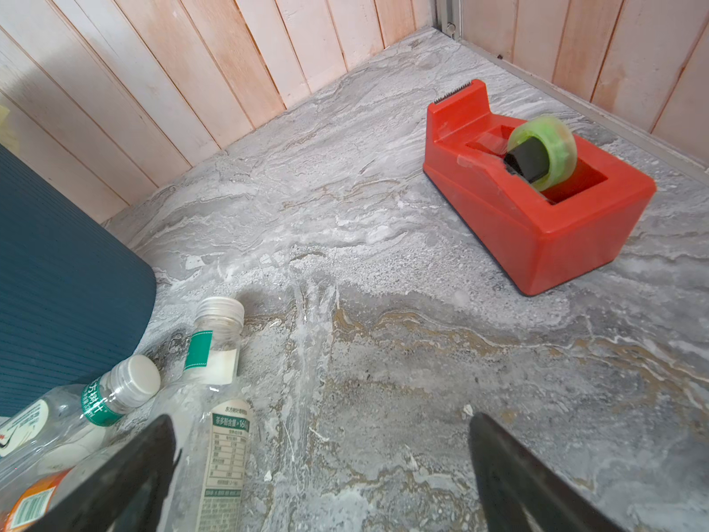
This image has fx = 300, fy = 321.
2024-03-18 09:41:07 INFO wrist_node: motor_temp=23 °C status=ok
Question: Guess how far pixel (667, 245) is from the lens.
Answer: 211 millimetres

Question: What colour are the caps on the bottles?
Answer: White

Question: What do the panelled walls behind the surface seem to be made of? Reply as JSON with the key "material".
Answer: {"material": "wood"}

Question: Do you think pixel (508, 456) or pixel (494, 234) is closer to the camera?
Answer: pixel (508, 456)

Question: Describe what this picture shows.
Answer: A red tape dispenser sits on a grey marbled surface beside wooden panelling, with some clear plastic bottles and a dark blue ribbed object to the left and two dark gripper fingers at the bottom edge.

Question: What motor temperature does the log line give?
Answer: 23 °C

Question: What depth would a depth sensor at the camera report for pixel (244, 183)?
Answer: 402 millimetres

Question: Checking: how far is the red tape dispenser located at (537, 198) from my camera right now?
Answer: 177 millimetres

